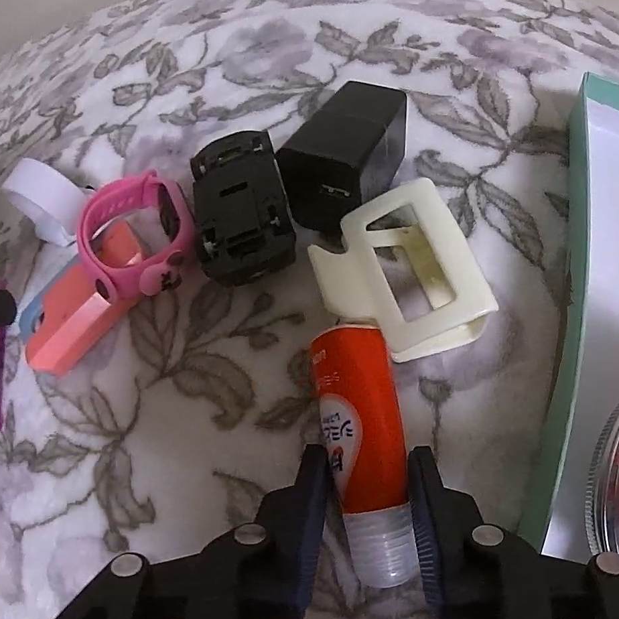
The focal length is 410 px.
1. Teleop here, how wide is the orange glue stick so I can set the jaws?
2.2 cm
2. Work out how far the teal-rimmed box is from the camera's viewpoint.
11.7 cm
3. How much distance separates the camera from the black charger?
11.7 cm
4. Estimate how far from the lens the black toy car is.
13.0 cm
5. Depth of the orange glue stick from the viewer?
11.2 cm
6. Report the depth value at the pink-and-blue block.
12.9 cm
